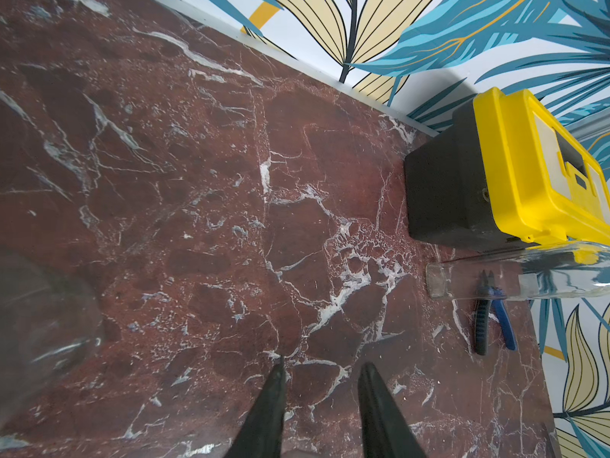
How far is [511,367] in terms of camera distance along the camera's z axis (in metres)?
0.468

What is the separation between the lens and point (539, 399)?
49.5 cm

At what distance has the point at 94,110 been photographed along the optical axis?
234 millimetres

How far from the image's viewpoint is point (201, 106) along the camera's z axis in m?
0.281

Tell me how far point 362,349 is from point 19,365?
0.967 ft

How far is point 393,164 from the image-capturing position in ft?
1.383

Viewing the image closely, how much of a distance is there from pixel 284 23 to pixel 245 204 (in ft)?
0.791

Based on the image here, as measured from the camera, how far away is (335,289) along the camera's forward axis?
12.31 inches

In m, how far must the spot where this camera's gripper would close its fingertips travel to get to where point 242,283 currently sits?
0.180

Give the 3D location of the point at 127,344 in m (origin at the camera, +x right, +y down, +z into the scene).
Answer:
(-0.137, 0.084, 0.210)

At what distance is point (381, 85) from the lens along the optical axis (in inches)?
17.28

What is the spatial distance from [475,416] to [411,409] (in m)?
0.150

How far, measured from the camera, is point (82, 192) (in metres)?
0.217

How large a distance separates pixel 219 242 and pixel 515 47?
50.7 centimetres

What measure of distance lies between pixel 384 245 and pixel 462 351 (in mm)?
223

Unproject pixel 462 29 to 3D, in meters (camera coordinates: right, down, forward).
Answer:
(0.226, -0.267, 0.349)

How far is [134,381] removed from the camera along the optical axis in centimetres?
20.7

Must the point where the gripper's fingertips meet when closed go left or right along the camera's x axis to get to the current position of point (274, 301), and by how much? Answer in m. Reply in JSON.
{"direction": "left", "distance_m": 0.038}

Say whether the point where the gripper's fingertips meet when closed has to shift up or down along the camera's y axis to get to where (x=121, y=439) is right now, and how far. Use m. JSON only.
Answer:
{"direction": "down", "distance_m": 0.093}

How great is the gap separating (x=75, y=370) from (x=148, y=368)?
1.73 inches

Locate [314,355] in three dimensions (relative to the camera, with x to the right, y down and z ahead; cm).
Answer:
(1.2, 12.9, 28.1)

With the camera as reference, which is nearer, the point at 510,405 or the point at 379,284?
the point at 379,284

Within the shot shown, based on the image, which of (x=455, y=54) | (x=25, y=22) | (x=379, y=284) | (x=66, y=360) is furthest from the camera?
(x=455, y=54)

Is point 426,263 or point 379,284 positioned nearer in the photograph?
point 379,284

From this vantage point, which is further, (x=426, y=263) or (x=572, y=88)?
(x=572, y=88)

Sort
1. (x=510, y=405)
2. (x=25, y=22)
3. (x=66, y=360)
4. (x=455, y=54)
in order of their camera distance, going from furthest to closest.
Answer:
(x=510, y=405)
(x=455, y=54)
(x=25, y=22)
(x=66, y=360)

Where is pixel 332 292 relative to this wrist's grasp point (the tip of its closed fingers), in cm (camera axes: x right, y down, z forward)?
(2.7, 2.2, 21.4)
